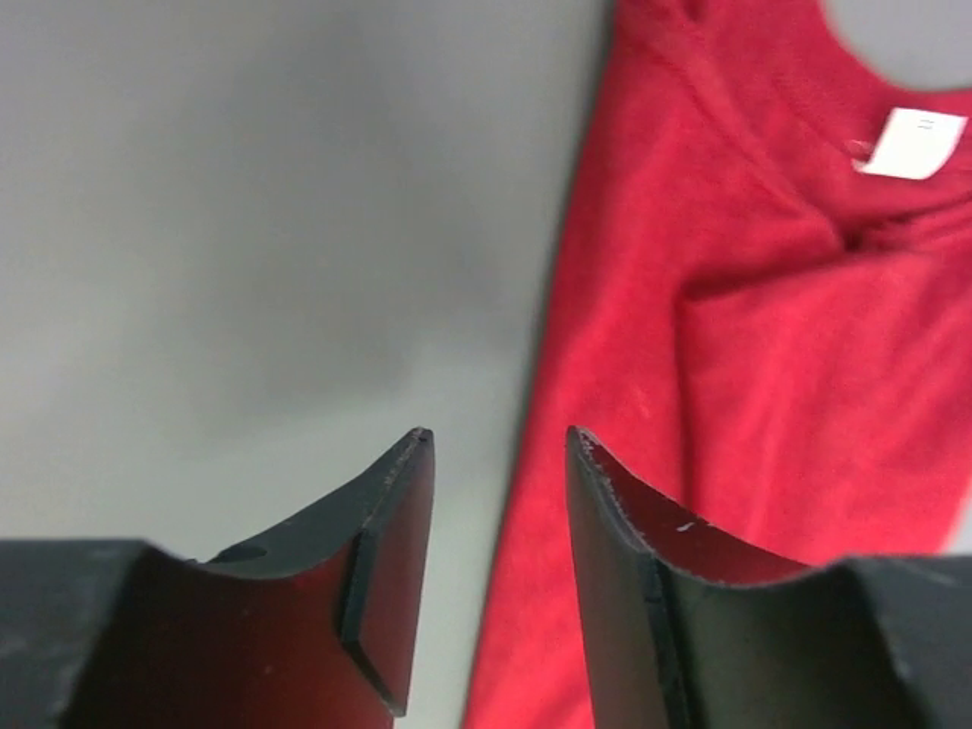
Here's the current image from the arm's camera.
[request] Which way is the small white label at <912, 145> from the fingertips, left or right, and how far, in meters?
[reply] 0.136 meters to the right
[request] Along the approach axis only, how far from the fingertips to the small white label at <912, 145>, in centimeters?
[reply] 10.0 centimeters
